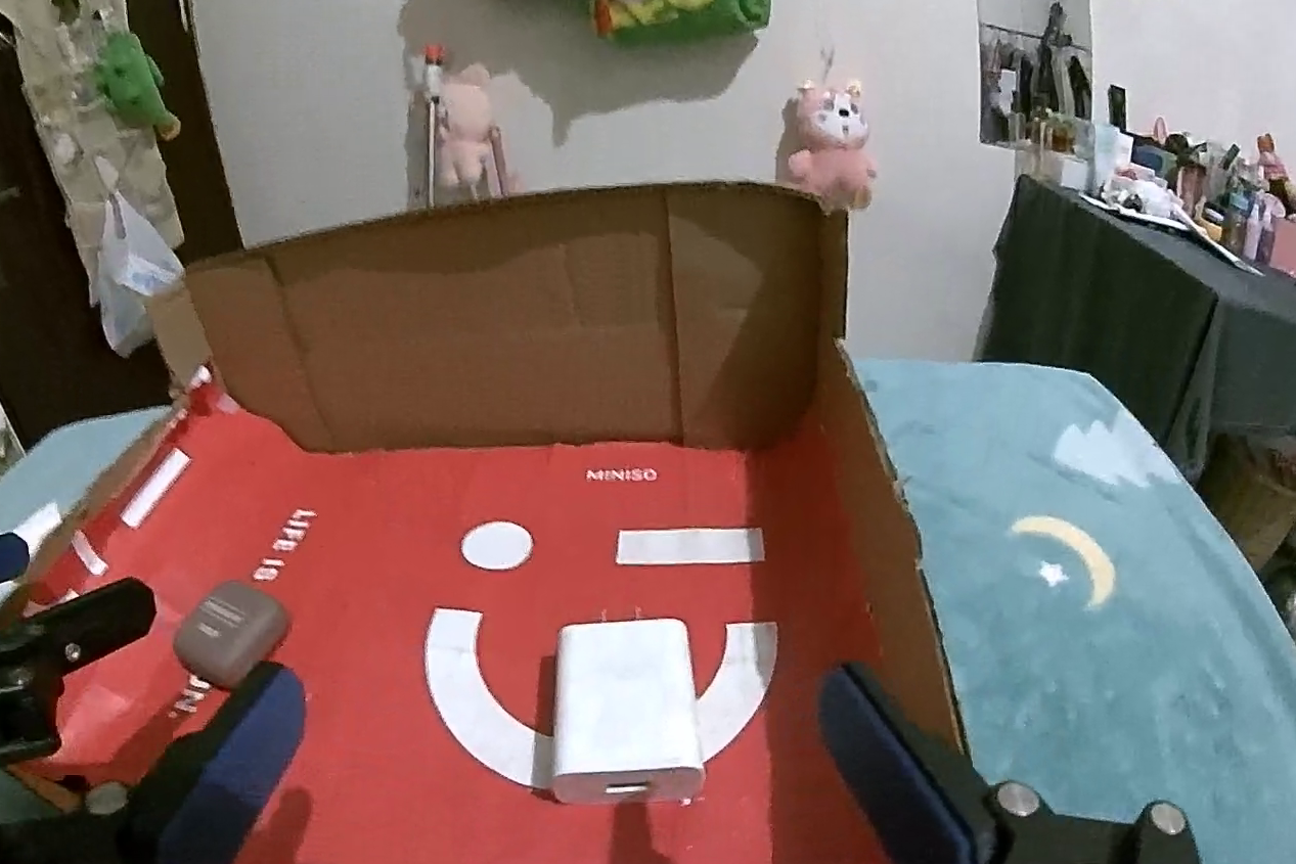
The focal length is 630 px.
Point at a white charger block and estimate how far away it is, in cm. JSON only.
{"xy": [622, 716], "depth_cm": 18.3}
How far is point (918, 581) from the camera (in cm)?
14.6
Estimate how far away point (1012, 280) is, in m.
1.039
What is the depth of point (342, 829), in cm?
18.3
